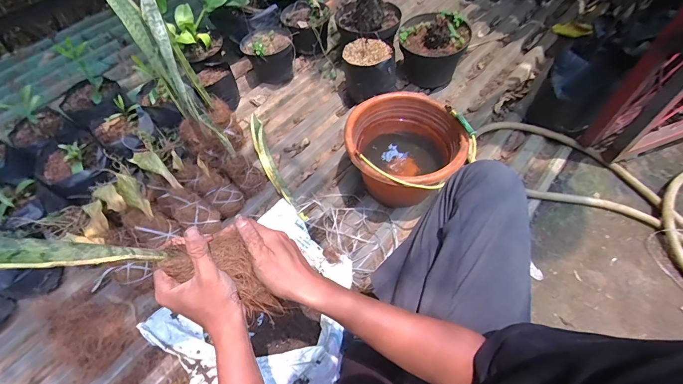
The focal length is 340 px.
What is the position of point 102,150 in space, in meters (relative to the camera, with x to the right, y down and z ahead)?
(-0.619, -0.107, 0.891)

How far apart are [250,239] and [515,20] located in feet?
4.894

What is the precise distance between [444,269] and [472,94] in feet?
2.720

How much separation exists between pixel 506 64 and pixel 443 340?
1.126m

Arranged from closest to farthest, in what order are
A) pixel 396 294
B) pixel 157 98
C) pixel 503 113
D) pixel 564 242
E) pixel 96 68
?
pixel 396 294
pixel 564 242
pixel 157 98
pixel 503 113
pixel 96 68

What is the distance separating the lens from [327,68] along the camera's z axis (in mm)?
1208

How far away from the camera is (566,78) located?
915mm

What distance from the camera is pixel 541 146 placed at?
984mm

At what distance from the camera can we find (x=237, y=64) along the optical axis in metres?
1.225

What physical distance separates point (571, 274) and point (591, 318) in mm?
97

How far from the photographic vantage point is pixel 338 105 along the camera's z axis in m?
1.136

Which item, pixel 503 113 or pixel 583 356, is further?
pixel 503 113

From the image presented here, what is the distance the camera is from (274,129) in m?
1.069

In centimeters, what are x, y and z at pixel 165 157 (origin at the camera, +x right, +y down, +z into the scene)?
(-46.6, -9.1, 91.0)

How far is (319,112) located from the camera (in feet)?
3.699

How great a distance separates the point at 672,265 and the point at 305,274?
2.852ft

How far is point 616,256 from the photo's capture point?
79.1cm

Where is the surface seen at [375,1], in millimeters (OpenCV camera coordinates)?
(105, -589, 1059)

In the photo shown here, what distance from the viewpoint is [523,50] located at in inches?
49.70

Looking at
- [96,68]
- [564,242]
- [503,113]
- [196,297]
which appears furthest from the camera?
[96,68]

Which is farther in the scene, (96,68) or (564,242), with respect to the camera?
(96,68)

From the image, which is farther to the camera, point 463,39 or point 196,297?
point 463,39

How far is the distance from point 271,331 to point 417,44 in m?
0.915
